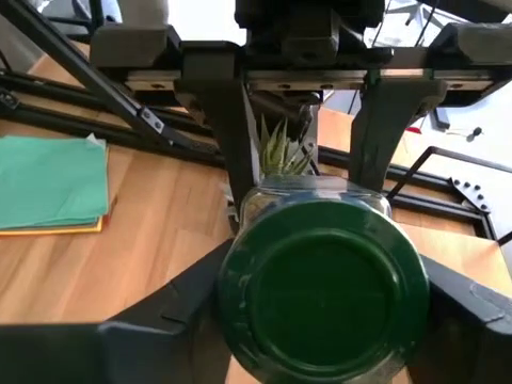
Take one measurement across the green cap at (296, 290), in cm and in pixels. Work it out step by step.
Physical size ≈ 4.4 cm
Opposite edges: (219, 290), (428, 290)
Apparent size = 428 - 219 = 209 px
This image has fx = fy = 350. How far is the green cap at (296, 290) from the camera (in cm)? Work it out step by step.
Depth = focal length * physical size / apparent size = 350 * 4.4 / 209 = 7.4 cm
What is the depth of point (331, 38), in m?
0.133
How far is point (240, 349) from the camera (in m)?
0.073
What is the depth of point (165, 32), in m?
0.137
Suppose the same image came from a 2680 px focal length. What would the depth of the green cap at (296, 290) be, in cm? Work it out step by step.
Depth = focal length * physical size / apparent size = 2680 * 4.4 / 209 = 56.4 cm
